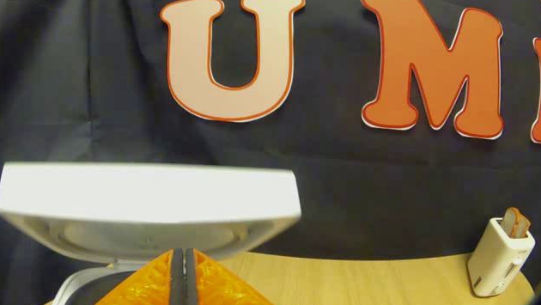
> Looking at this photo, is the spot at pixel (350, 65) or the spot at pixel (227, 276) farther from where the picture was taken? Use a full sentence.
Given the spot at pixel (350, 65) and the spot at pixel (227, 276), the farther one from the lens is the spot at pixel (350, 65).
> Am I right that the spot at pixel (391, 30) is closer to the camera than the spot at pixel (200, 64), or not?
yes
> i need the depth for the spot at pixel (318, 117)
Use a full sentence.
The camera sees the spot at pixel (318, 117) at a depth of 54.6 centimetres.
